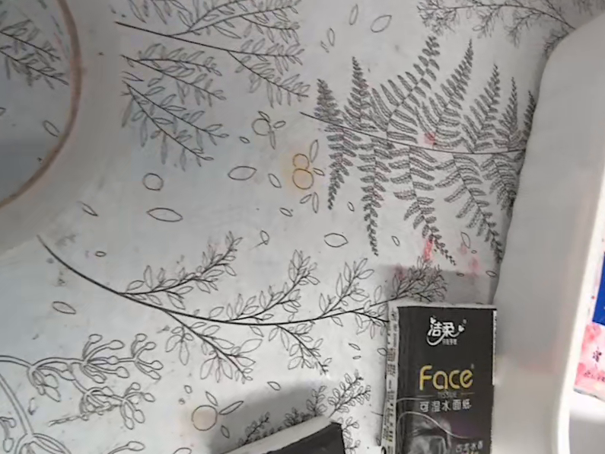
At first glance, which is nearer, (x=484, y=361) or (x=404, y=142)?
(x=484, y=361)

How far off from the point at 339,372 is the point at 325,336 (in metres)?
0.016

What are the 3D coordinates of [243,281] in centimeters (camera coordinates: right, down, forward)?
(-2.1, 2.0, 20.1)

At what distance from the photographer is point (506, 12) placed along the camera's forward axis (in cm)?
26.1

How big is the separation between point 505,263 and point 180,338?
15.3cm

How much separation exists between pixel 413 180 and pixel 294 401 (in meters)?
0.105

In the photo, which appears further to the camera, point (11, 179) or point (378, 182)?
point (378, 182)

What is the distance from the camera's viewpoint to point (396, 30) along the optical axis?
235 millimetres

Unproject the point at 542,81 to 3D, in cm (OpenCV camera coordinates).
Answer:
(12.6, -7.0, 26.1)

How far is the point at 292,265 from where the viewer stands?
0.685ft

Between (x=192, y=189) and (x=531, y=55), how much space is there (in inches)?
7.47

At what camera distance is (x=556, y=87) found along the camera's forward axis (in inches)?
9.71

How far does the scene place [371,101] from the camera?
22.8 centimetres

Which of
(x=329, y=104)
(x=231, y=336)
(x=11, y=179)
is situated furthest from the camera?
(x=329, y=104)

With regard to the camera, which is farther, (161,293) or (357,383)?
(357,383)

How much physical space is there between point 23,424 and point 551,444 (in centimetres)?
18.1

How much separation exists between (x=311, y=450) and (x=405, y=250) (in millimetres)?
92

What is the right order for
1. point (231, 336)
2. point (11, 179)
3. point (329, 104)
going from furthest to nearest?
point (329, 104) > point (231, 336) > point (11, 179)

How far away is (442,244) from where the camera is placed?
0.778 ft

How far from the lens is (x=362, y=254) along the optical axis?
22.1cm

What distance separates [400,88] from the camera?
0.767 feet

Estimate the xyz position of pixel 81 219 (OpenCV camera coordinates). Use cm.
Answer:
(-7.1, -0.1, 18.2)

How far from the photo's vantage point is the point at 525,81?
26.4 cm
